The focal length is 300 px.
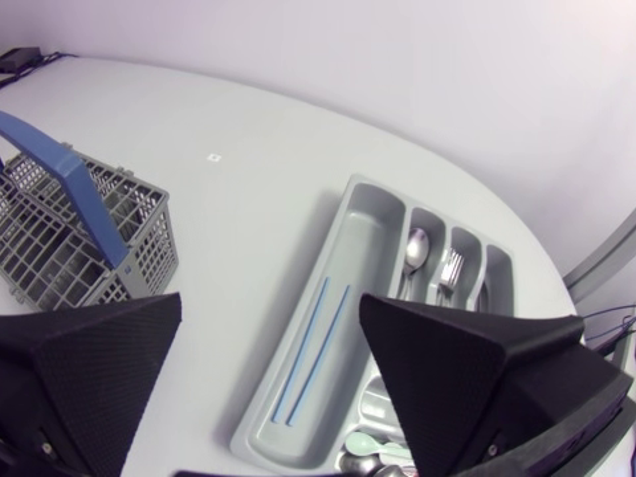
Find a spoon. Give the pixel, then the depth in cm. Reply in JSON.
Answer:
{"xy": [416, 248], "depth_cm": 39.5}

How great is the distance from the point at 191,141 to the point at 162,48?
0.37 metres

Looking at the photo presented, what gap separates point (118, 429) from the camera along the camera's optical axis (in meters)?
0.05

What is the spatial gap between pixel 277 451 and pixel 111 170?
1.015 feet

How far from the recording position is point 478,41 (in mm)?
420

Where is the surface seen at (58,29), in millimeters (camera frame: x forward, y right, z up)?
(508, -801, 675)

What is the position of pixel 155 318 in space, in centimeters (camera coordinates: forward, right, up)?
(7.6, -4.6, -2.4)

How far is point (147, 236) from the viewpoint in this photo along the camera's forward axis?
21.8 centimetres

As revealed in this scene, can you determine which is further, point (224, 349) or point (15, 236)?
point (224, 349)

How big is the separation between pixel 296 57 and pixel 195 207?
398mm

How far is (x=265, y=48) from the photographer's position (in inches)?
21.26

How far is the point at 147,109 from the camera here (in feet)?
1.57

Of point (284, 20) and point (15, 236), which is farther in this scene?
point (284, 20)

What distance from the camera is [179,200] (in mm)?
375

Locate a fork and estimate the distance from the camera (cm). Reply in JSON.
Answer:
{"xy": [453, 270], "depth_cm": 40.7}

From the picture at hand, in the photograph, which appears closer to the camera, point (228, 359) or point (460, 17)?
point (228, 359)

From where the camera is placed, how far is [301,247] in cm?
38.1

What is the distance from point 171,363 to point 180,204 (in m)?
0.21

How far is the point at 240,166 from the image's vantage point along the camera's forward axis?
0.44m
